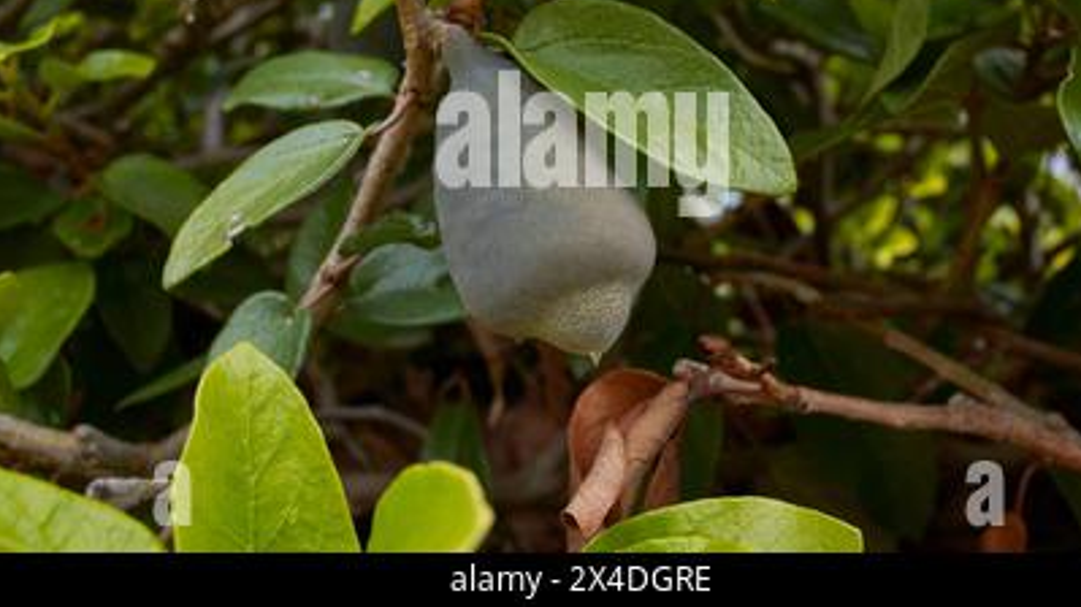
1. If you measured the unripe fig at <529, 218> with a tape, what would you get along its longest side? Tell me briefly.
My estimate is 6.3cm.
2. Need to know how long the green leaf at <654, 69> is before moving on. Tell me briefly.
It measures roughly 5.7cm.
3. What is the distance between the camera and the green leaf at <654, 69>? Tell me briefly.
Roughly 43.2cm from the viewpoint.
